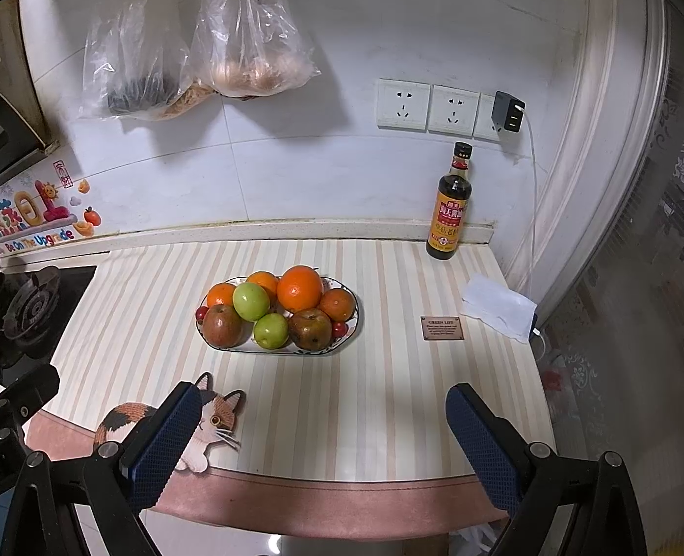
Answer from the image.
In camera coordinates, the spot at (426, 124) has a depth of 476 millimetres.
In terms of distance to the camera, between the spot at (334, 350) and the spot at (110, 294) the larger belongs to the spot at (110, 294).
Between the spot at (296, 148) and the spot at (174, 511), the one lying at greater depth is the spot at (296, 148).
In this image, the depth of the spot at (389, 411) is roughly 408 millimetres.
In the real scene, the spot at (130, 127) and the spot at (110, 294) are separated by 377 millimetres, point to point.
The estimated depth of the spot at (130, 127) from the camera is 440 millimetres.
The distance of the spot at (426, 124) from the spot at (296, 148) is about 237 millimetres.
As the crow flies, the spot at (334, 350) to the spot at (389, 411) is 132 millimetres.
